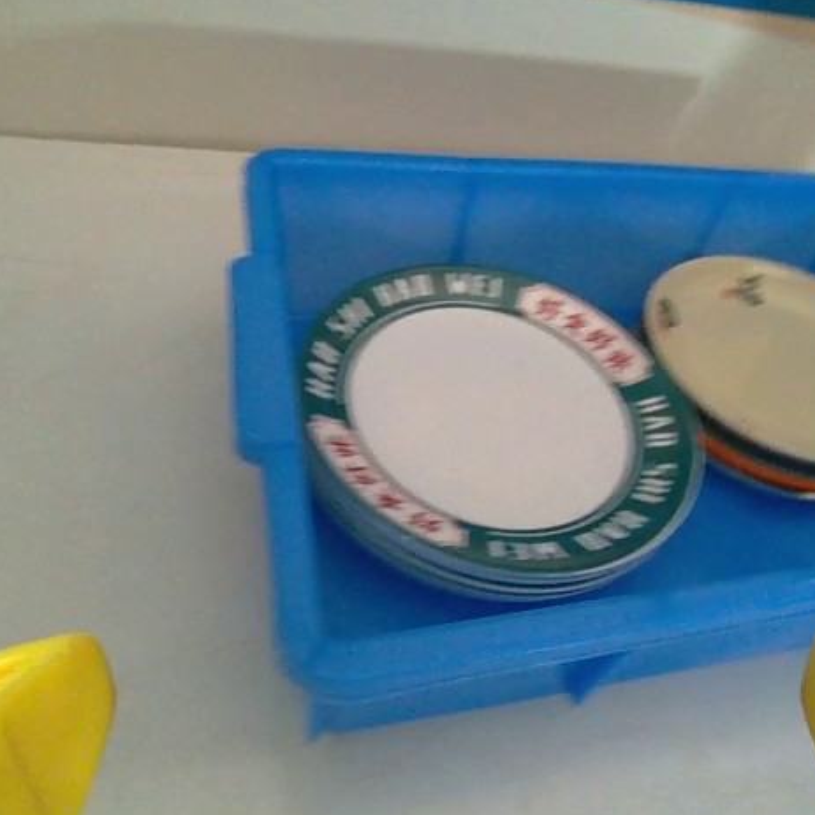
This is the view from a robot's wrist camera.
forward distance from the fingertips along the tool axis to the lettered green-rimmed plate located at [484, 416]: 216 mm
the lettered green-rimmed plate located at [484, 416] left or right of hand: Right
